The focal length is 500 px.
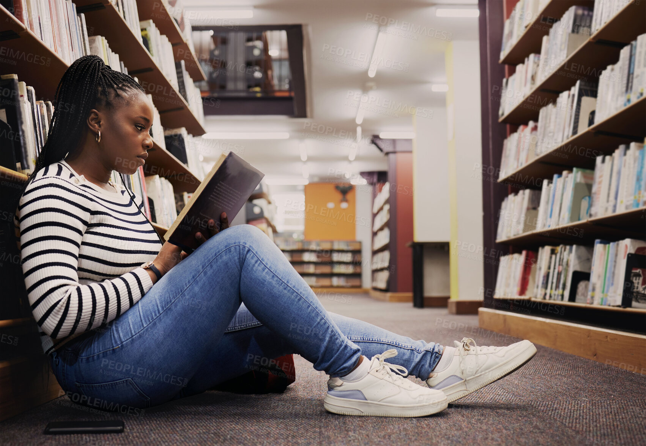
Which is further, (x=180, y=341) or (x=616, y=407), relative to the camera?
(x=616, y=407)

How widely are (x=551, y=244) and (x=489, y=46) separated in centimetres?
140

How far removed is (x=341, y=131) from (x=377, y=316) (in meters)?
3.73

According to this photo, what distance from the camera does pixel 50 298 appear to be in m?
0.87

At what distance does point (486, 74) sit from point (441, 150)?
8.82 ft

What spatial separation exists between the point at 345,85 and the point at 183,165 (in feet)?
12.1

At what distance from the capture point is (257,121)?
660cm

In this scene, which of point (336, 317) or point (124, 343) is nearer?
point (124, 343)

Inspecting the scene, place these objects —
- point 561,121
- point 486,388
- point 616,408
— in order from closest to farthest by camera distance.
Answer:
point 616,408
point 486,388
point 561,121

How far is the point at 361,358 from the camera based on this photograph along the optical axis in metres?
1.05

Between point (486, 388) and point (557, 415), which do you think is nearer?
point (557, 415)

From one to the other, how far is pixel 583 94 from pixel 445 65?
310cm

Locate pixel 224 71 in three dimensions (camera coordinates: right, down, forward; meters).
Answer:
(-1.28, -1.96, 6.45)

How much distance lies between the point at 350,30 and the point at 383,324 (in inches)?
105

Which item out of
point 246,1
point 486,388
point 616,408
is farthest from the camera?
point 246,1

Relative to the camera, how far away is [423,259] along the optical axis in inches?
229

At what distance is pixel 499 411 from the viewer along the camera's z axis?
1.10m

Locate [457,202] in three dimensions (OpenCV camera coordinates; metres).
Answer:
(1.21, -0.18, 4.47)

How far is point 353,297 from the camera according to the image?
28.8 ft

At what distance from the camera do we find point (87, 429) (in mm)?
931

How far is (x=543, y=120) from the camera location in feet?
8.09

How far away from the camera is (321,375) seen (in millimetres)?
1616

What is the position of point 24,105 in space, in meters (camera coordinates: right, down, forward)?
(-0.67, -0.26, 1.11)
